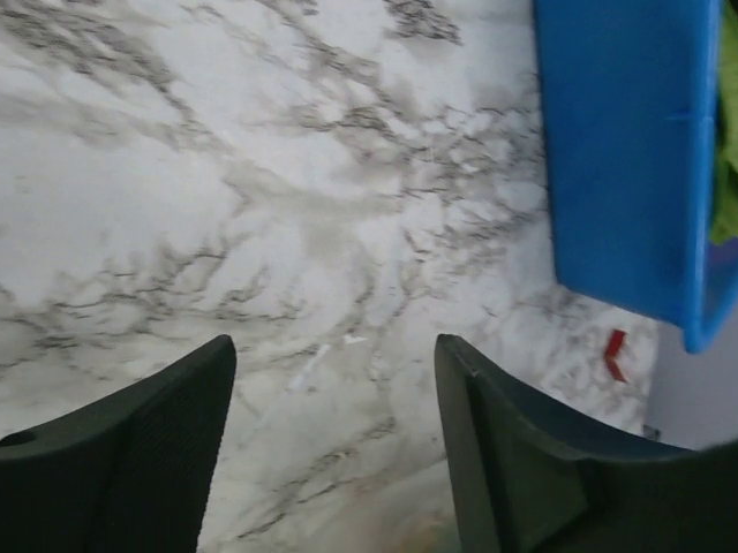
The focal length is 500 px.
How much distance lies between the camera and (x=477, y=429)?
4.21 inches

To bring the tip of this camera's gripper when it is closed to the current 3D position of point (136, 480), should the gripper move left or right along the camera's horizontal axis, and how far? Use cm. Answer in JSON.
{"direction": "left", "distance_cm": 2.9}

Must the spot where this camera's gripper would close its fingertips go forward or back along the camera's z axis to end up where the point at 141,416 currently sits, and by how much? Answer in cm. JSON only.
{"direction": "back", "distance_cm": 6.4}

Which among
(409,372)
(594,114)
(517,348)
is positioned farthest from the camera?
(517,348)

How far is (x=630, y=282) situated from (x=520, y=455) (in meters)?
0.389

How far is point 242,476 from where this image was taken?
10.51 inches

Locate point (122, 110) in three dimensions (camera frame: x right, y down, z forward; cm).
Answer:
(-10.0, -6.7, 20.0)

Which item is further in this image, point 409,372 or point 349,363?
point 409,372

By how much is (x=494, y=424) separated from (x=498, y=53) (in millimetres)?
340

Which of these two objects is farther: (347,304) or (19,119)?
(347,304)

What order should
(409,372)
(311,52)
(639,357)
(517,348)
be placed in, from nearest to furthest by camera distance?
(311,52) < (409,372) < (517,348) < (639,357)

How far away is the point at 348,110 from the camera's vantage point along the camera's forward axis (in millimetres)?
280

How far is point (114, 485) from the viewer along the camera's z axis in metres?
0.074

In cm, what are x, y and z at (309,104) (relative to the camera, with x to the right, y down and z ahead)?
(-3.1, -9.0, 26.1)

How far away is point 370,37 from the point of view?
11.12 inches

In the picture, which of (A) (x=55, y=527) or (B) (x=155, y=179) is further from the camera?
(B) (x=155, y=179)

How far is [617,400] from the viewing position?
2.168 feet

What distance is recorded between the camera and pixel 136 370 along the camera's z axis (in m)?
0.219

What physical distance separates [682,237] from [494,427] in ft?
1.105

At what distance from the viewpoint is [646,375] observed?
2.387 feet

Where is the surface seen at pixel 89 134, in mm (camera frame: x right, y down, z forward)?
(-110, -56, 193)

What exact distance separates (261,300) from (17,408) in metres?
0.113

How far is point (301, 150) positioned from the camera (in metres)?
0.262

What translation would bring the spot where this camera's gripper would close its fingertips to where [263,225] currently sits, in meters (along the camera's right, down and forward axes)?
(-0.043, -0.046, 0.104)

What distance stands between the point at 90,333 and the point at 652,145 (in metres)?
0.366

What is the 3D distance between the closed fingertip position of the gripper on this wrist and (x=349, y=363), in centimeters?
16.5

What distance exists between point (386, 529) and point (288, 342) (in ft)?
0.594
